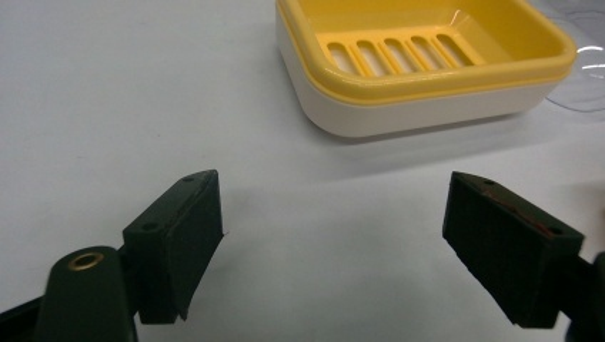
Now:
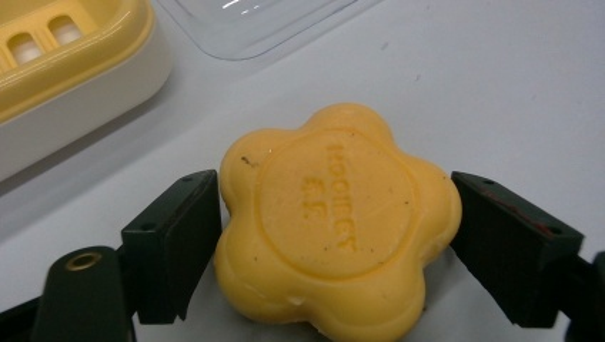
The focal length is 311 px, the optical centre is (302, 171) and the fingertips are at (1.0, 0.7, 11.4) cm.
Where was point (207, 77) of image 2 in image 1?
[547, 113]
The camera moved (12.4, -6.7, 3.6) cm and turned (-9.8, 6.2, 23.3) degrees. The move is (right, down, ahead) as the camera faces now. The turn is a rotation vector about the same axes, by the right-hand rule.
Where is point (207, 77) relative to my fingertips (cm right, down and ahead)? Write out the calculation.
Same point in image 1: (547, 113)
Lens distortion: small
Without the rotation = (547, 113) rotated by (9.8, -6.2, -23.3) degrees = (460, -24)
Shift in x = 460 - 207 = 253 px
Pixels from centre = 460 - 302 = 158 px
Depth = (focal length * move right - pixels from centre * move ahead) / shift = (311 * 12.4 - 158 * 3.6) / 253 = (3856.4 - 568.8) / 253 = 3287.6 / 253 = 13.0 cm
Right of the camera = (x - centre x) * depth / focal length = (207 - 302) * 13.0 / 311 = -4.0 cm
Down from the camera = (y - centre y) * depth / focal length = (77 - 171) * 13.0 / 311 = -3.9 cm
Offset = (right, down, depth) - fingertips = (-4.0, -3.9, 13.0) - (1.0, 0.7, 11.4) = (-5.0, -4.6, 1.6) cm
Between the fingers? no
